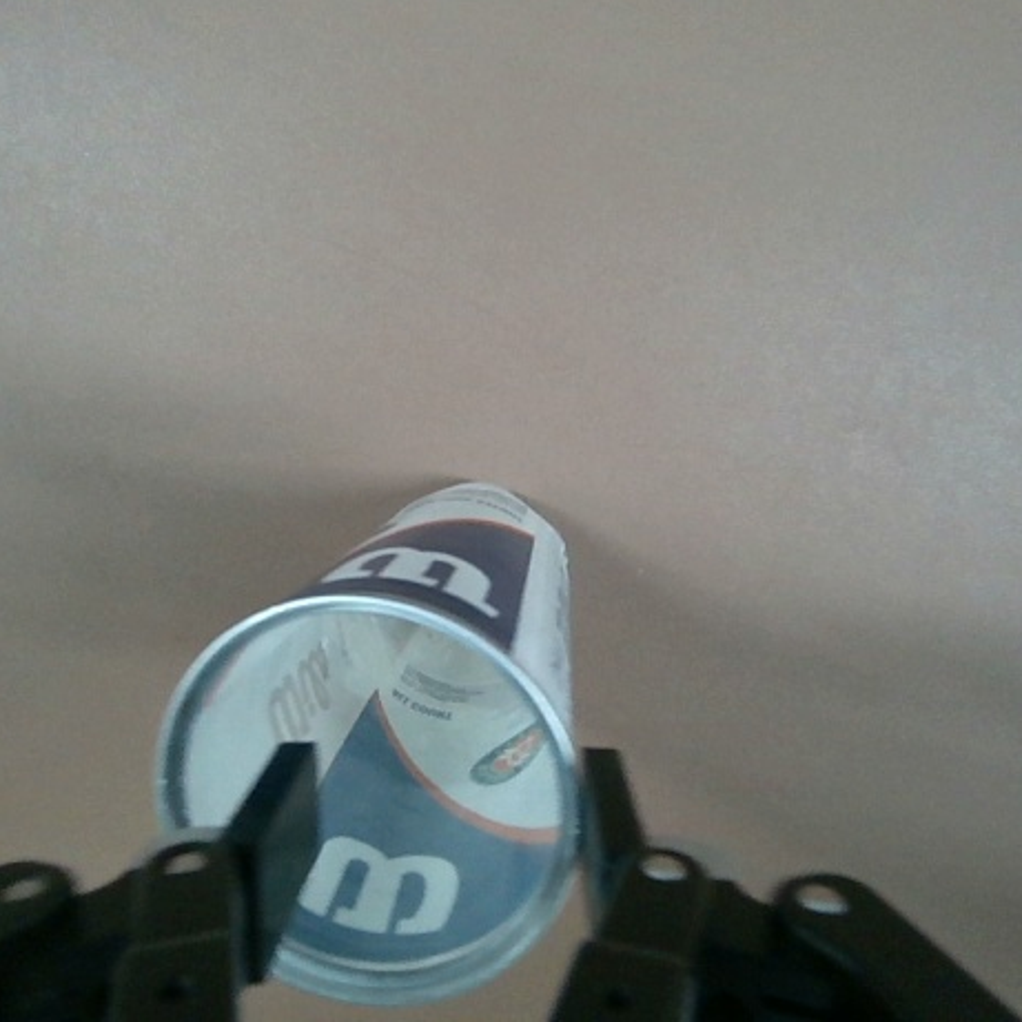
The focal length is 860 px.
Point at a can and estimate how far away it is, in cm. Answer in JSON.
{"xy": [417, 661], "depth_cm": 23.3}
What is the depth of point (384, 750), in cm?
19.6
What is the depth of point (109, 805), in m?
0.368
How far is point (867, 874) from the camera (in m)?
0.366
